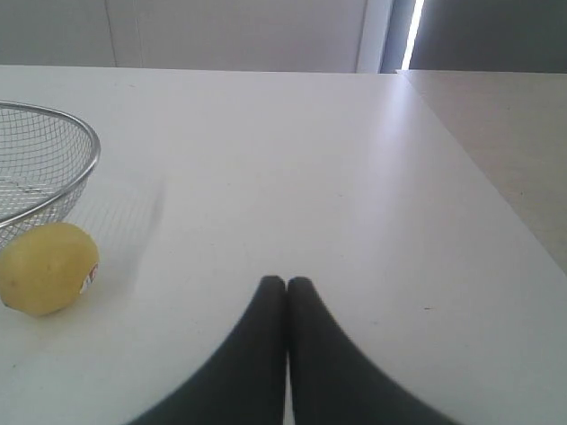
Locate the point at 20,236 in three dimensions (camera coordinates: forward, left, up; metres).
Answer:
(0.315, 0.185, -0.017)

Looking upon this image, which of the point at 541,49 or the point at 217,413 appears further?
the point at 541,49

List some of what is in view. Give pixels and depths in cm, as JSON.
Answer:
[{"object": "small sticker", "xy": [90, 278], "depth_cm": 32.6}]

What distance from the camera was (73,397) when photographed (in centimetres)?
26.8

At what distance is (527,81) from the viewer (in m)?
0.804

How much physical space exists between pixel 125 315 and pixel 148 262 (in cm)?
5.4

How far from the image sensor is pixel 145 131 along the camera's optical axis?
21.34 inches

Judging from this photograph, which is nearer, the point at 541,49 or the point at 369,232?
the point at 369,232

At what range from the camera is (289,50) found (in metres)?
1.046

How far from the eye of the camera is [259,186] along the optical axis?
45.8 centimetres

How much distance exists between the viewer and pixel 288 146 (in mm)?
532

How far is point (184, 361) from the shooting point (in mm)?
292

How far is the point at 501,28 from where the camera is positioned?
945mm

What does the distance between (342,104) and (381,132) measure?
3.83 inches

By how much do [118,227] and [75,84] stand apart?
0.359 m

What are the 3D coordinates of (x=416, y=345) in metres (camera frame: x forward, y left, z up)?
(0.315, -0.093, -0.092)

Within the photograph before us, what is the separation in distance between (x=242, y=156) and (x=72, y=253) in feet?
0.772

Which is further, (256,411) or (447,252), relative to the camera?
(447,252)
